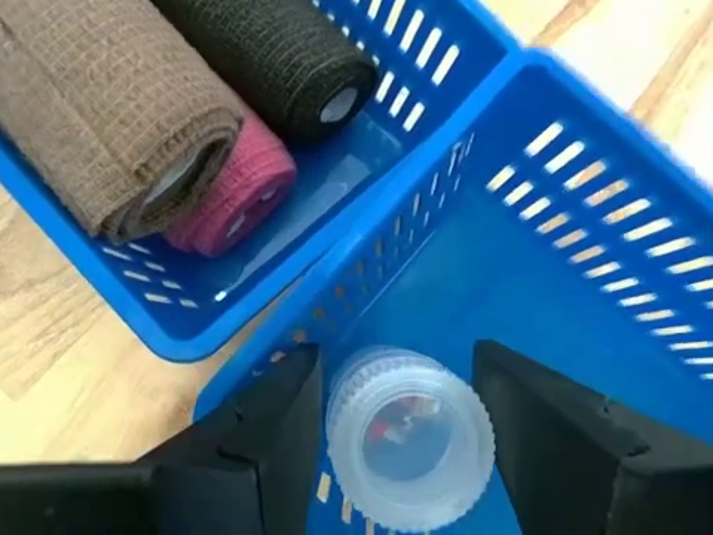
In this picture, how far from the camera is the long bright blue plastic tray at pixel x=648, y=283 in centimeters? approximately 15.8 cm
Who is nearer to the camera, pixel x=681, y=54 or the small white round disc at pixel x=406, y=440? the small white round disc at pixel x=406, y=440
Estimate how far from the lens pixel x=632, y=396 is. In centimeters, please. approximately 17.0 cm
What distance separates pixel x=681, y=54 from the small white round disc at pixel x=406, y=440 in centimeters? approximately 21.5 cm
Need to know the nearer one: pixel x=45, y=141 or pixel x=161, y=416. pixel x=45, y=141
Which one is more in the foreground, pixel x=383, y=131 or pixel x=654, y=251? pixel x=654, y=251
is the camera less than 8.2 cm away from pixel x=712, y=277 no
